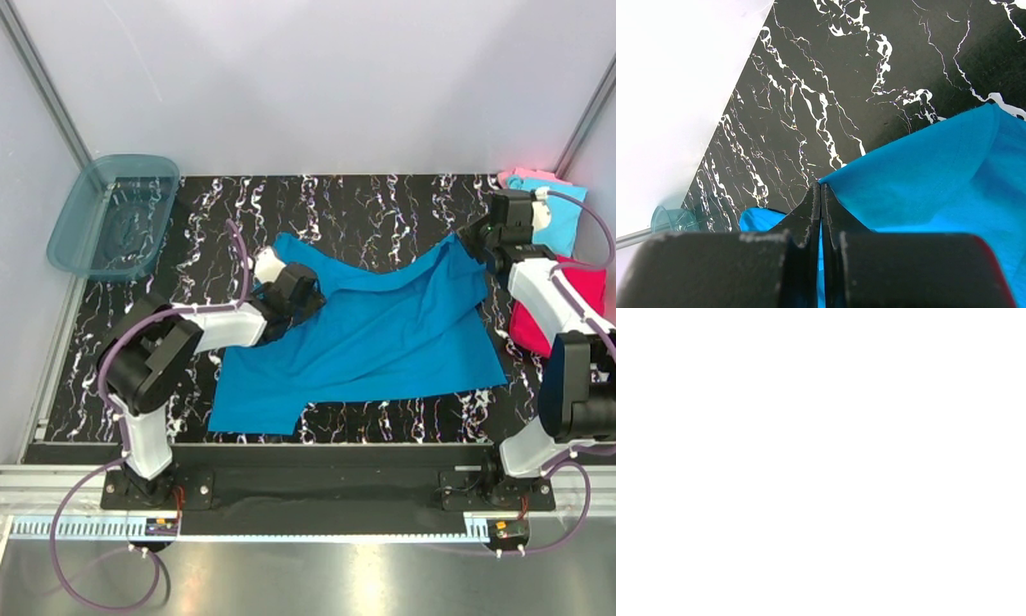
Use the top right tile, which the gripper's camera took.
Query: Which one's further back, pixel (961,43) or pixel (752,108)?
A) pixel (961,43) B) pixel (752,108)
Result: B
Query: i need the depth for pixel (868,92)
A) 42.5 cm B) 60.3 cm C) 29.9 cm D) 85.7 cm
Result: C
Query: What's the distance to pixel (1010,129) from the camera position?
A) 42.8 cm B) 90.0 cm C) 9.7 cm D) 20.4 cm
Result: D
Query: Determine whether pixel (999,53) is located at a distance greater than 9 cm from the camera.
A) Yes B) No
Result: A
